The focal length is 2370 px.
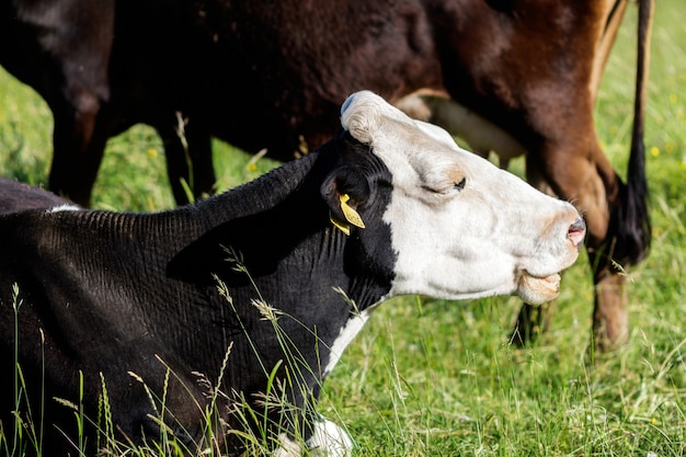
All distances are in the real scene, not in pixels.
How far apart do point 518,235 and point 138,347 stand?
121 cm

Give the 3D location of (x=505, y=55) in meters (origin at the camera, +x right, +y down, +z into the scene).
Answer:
(0.73, -0.77, 10.56)

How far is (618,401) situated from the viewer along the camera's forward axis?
941 centimetres

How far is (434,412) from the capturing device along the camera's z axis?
8.28 meters

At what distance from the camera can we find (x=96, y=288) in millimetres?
7117

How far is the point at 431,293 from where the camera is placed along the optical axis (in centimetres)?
738

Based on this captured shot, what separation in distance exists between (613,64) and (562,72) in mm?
10522

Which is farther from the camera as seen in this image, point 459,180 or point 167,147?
point 167,147

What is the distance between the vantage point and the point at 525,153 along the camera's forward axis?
10992mm

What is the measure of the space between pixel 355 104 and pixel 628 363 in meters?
3.41

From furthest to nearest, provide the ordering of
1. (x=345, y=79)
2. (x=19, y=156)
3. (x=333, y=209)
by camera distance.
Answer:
1. (x=19, y=156)
2. (x=345, y=79)
3. (x=333, y=209)

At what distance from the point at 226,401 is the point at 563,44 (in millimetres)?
3831

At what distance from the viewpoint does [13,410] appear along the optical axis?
23.2 feet

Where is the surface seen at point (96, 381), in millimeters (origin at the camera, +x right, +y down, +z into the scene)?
(-718, 448, 6902)

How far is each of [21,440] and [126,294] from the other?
2.27ft

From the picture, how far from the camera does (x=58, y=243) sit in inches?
285

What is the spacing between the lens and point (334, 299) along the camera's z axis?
7297 mm

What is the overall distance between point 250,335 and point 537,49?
364 cm

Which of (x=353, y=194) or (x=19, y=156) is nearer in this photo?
(x=353, y=194)

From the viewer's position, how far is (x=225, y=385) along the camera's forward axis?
24.0 feet

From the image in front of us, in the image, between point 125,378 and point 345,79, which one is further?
point 345,79

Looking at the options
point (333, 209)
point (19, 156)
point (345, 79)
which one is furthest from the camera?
point (19, 156)

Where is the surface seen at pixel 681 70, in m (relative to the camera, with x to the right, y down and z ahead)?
(2.76, -1.29, 19.28)
